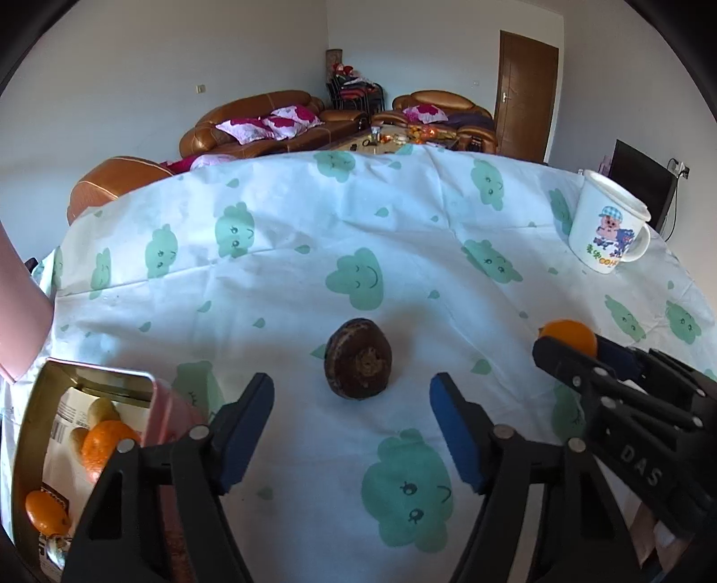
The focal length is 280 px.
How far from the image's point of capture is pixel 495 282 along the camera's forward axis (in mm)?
204

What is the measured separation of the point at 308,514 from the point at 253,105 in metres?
3.101

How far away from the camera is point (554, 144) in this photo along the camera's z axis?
8.708ft

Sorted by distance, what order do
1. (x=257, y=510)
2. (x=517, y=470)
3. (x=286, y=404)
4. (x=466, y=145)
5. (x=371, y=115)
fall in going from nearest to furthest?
(x=517, y=470) < (x=257, y=510) < (x=286, y=404) < (x=466, y=145) < (x=371, y=115)

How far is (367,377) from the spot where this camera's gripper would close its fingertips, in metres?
0.011

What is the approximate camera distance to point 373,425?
13.5cm

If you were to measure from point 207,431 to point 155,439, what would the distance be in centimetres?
4.8

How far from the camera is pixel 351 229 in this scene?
25.3cm

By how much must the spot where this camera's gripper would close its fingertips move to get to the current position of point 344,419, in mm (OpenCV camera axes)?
(-3, 25, 6)

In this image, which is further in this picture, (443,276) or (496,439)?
(443,276)

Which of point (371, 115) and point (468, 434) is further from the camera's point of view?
point (371, 115)

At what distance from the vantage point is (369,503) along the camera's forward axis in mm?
106

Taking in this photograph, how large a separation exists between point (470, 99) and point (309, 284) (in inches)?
166.36

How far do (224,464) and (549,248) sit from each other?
334 millimetres

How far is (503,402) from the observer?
13.6cm

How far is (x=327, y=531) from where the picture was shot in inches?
3.77

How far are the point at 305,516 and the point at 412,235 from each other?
0.234 m

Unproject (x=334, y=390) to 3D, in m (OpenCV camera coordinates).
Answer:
(-0.009, 0.044, 0.140)

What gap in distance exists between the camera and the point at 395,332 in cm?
17.5

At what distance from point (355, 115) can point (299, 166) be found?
10.903 feet

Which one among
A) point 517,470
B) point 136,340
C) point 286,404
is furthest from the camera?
point 136,340

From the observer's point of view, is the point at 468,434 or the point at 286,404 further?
the point at 286,404

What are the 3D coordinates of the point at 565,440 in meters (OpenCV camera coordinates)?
(0.127, 0.079, 0.110)

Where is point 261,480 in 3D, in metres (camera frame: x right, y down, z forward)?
(-0.045, 0.088, 0.113)

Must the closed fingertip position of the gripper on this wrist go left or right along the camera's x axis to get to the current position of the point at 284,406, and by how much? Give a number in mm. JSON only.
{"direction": "left", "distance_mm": 37}

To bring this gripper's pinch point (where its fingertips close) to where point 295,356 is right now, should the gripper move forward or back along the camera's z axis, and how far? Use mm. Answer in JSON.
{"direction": "forward", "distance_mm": 34}

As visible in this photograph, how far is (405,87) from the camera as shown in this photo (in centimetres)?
297.3
